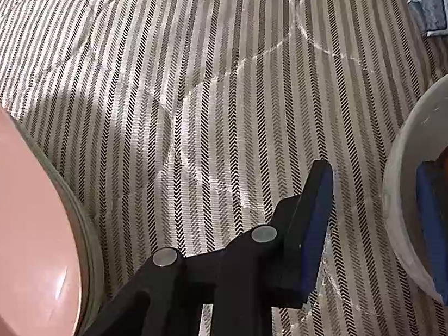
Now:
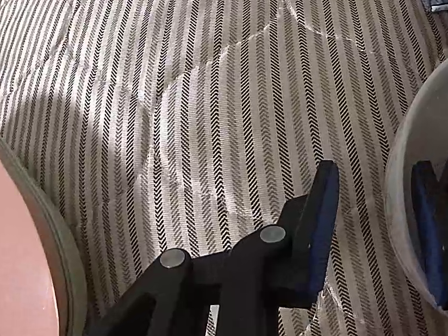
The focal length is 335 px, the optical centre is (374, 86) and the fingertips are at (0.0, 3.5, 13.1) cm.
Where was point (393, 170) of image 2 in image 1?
[390, 175]
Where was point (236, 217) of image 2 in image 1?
[250, 212]
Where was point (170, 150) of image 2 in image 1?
[190, 150]
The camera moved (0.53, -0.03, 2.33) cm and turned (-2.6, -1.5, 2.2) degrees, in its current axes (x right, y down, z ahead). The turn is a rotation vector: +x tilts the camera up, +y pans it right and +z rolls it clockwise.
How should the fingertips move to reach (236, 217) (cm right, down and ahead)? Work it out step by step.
Match in image 1: (250, 212)
Lens distortion: too large to triangulate
Depth by eye ≈ 13.1 cm
Right of the camera ≈ -6.1 cm
Down from the camera ≈ 5.8 cm
Offset = (right, down, depth) - fingertips = (-6.1, 5.8, 13.1) - (0.0, 3.5, 13.1) = (-6.1, 2.3, 0.0) cm
If I closed now, would that point be between the fingertips? no
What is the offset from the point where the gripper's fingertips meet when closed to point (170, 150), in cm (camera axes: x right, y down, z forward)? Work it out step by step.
Match in image 1: (190, 150)
Lens distortion: too large to triangulate
Depth by eye ≈ 13.6 cm
Right of the camera ≈ -9.7 cm
Down from the camera ≈ 3.1 cm
Offset = (right, down, depth) - fingertips = (-9.7, 3.1, 13.6) - (0.0, 3.5, 13.1) = (-9.7, -0.4, 0.5) cm
If I closed now, would that point be between the fingertips? no
